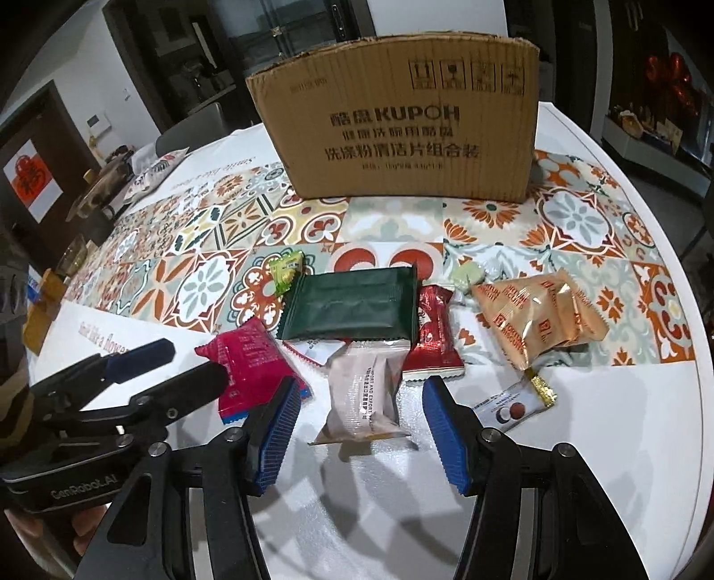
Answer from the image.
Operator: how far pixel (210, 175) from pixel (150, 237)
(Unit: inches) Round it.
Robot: approximately 7 in
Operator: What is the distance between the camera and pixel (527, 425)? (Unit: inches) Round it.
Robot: approximately 5 in
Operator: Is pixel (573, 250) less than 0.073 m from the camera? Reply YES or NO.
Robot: NO
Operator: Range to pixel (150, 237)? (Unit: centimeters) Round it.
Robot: approximately 37 cm
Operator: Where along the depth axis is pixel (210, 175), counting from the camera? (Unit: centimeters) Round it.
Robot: approximately 44 cm
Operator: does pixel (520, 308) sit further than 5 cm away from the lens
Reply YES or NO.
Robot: YES
